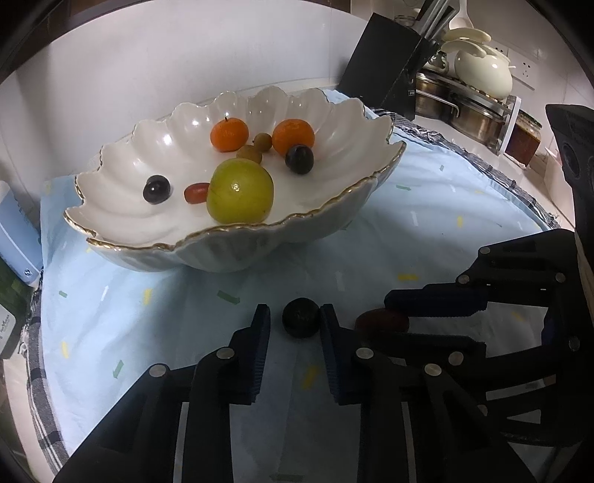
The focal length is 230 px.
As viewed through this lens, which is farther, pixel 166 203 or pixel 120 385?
pixel 166 203

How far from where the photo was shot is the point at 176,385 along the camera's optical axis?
6.1cm

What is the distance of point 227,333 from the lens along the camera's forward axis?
0.393ft

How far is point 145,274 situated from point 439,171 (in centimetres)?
32.9

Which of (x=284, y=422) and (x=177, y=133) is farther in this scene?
(x=177, y=133)

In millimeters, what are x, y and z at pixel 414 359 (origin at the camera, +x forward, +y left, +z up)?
(86, -55, -49)

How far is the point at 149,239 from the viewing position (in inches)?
5.76

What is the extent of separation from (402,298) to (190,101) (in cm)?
34.1

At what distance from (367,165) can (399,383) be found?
0.500 ft

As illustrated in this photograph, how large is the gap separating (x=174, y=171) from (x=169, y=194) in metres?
0.048

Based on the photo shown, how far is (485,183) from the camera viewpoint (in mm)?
228

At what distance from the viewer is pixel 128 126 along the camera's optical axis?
0.653 ft

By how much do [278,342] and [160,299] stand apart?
83 mm

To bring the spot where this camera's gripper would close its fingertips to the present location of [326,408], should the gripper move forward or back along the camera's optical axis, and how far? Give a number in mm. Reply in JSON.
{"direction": "back", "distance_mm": 36}

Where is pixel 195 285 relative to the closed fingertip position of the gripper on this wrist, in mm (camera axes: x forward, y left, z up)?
(7, 64, 14)

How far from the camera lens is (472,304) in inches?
3.46

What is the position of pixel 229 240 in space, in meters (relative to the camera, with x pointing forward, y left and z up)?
(0.080, 0.023, 0.005)

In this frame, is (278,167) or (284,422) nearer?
(284,422)

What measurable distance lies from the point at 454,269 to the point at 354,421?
0.425 feet

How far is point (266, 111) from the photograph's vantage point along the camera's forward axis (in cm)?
25.3

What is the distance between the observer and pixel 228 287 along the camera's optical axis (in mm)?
139

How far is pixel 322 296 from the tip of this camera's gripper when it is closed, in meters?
0.019

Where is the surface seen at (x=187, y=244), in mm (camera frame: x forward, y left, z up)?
(75, 38, 3)

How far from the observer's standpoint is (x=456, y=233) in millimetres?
167

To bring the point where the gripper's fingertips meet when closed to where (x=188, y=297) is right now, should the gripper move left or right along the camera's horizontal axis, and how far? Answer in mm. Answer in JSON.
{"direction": "left", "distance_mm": 68}

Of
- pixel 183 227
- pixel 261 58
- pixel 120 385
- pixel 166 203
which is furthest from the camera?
pixel 261 58

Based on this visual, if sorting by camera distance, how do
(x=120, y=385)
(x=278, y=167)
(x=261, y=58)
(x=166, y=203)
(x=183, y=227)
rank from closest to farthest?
(x=120, y=385) < (x=183, y=227) < (x=166, y=203) < (x=278, y=167) < (x=261, y=58)
